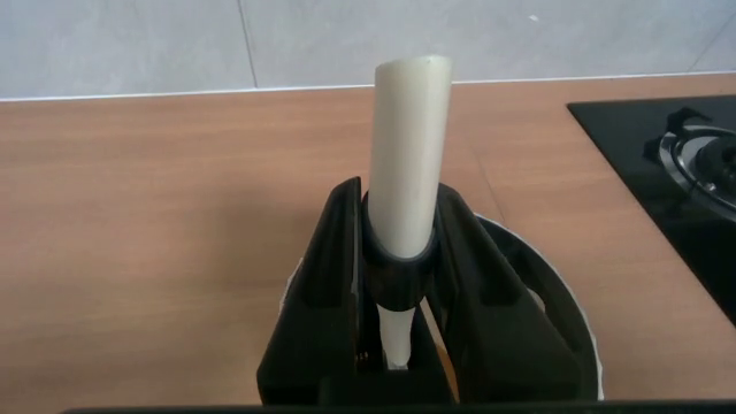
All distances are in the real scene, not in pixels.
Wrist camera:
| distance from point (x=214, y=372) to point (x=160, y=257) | 139mm |
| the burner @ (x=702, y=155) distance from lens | 524mm |
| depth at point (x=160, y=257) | 387mm |
